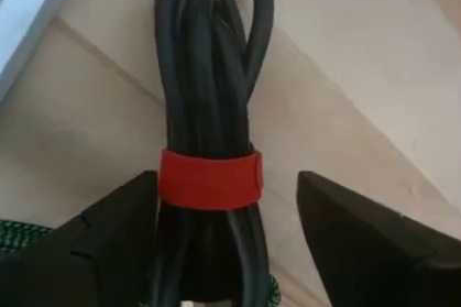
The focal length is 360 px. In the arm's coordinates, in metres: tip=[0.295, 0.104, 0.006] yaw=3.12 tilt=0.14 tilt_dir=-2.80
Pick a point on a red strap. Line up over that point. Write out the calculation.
Red strap: pixel (212, 181)
Spot straight below the gripper: (229, 182)
Gap right in the image ≈ -0.008 m
Gap up in the image ≈ 0.008 m
Image right, in the arm's axes = (cos(yaw), sin(yaw)) = (cos(3.12), sin(3.12)) = (-1.000, 0.022)
Image up, in the arm's axes = (-sin(yaw), cos(yaw)) = (-0.022, -1.000)
Move = gap right · image right + gap up · image up = -0.008 · (-1.000, 0.022) + 0.008 · (-0.022, -1.000) = (0.008, -0.008) m
New position = tip + move = (0.295, 0.104) + (0.008, -0.008) = (0.303, 0.096) m
Length of the move = √(0.008² + (-0.008)²) = 0.011 m
Lined up to begin with (within 0.02 m)? 0.011 < 0.02, so yes
